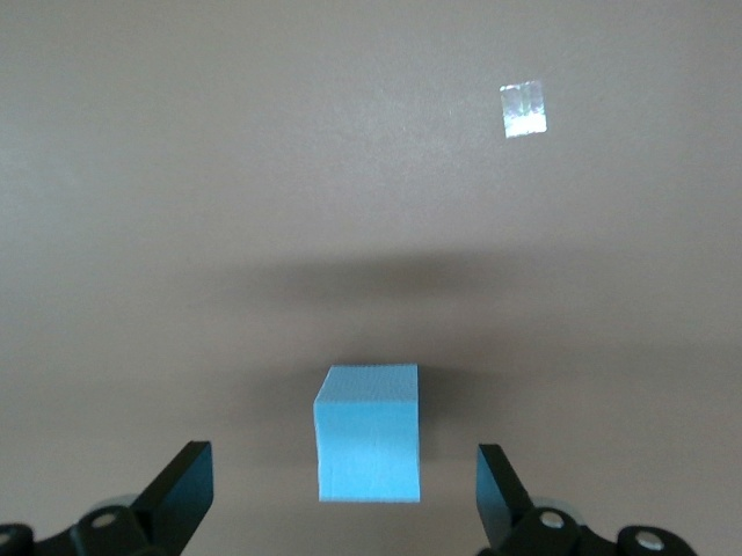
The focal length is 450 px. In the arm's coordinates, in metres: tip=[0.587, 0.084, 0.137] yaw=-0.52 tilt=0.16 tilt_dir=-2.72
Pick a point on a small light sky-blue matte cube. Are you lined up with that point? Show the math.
Small light sky-blue matte cube: at (369, 434)
Where the gripper would land: (378, 331)
Error right in the image ≈ 0.000 m
Error up in the image ≈ -0.040 m
Image right, in the arm's axes = (cos(yaw), sin(yaw)) = (cos(-0.52), sin(-0.52)) = (0.868, -0.497)
Image up, in the arm's axes = (-sin(yaw), cos(yaw)) = (0.497, 0.868)
Move = error right × image right + error up × image up = 0.000 × (0.868, -0.497) + (-0.040) × (0.497, 0.868) = (-0.020, -0.035) m
New position = tip + move = (0.587, 0.084) + (-0.020, -0.035) = (0.567, 0.049) m
Length of the move = √((-0.020)² + (-0.035)²) = 0.040 m
Lined up (within 0.02 m)? 0.040 ≥ 0.02, so no
